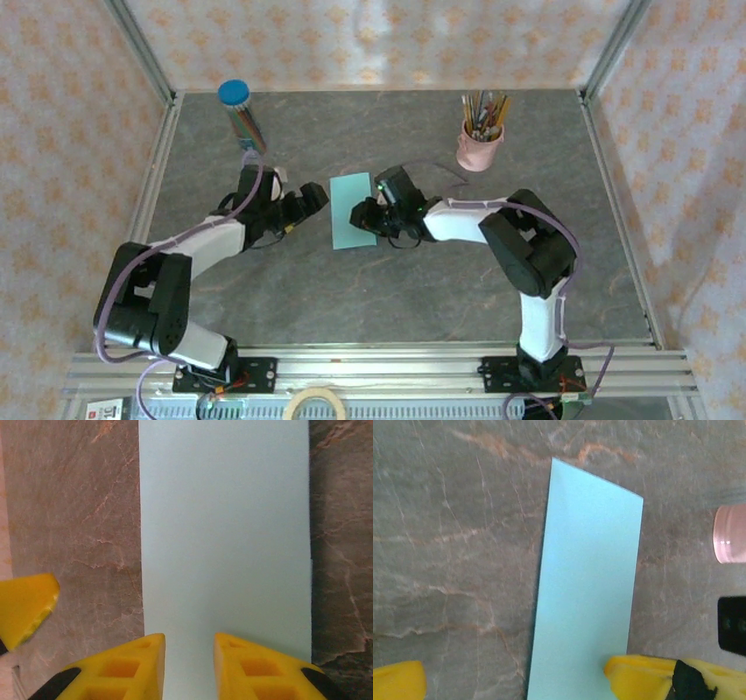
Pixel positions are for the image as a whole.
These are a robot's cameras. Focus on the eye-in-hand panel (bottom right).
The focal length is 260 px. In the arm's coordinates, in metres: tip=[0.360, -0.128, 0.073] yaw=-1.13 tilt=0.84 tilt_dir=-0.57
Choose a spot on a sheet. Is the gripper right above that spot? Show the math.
Sheet: pixel (589, 584)
Where the gripper would land: (470, 639)
Error right in the picture ≈ 0.098 m
Error up in the picture ≈ 0.025 m
Picture right, in the arm's axes = (cos(yaw), sin(yaw)) = (cos(-1.13), sin(-1.13)) = (0.427, -0.904)
Picture up, in the arm's axes = (-sin(yaw), cos(yaw)) = (0.904, 0.427)
Move = error right * picture right + error up * picture up = 0.098 * (0.427, -0.904) + 0.025 * (0.904, 0.427) = (0.064, -0.078) m
Target = tip + move = (0.360, -0.128) + (0.064, -0.078) = (0.424, -0.206) m
Distance to move = sqrt(0.064^2 + (-0.078)^2) = 0.101 m
Lined up (within 0.02 m)? 0.101 >= 0.02, so no
